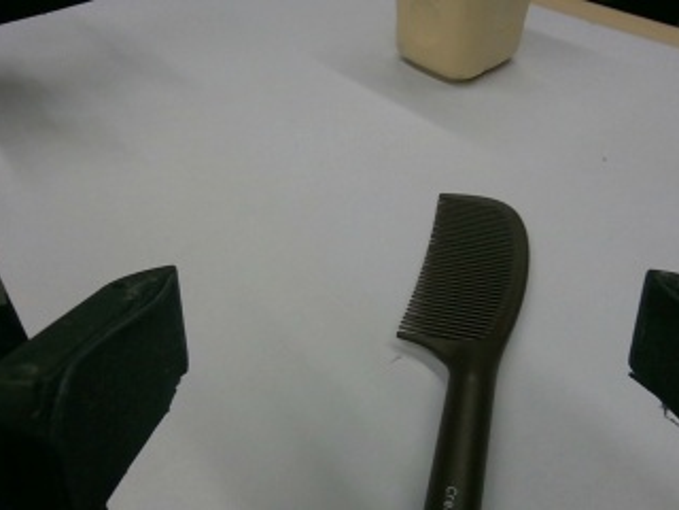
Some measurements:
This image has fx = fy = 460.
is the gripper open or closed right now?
it's open

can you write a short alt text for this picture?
A dark comb lies on a white surface between two black gripper fingers, with a beige object behind it.

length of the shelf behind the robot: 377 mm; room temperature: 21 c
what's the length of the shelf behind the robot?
The shelf behind the robot is 377 mm long.

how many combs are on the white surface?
just one

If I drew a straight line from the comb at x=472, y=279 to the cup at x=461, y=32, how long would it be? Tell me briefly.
About 19.5 centimeters.

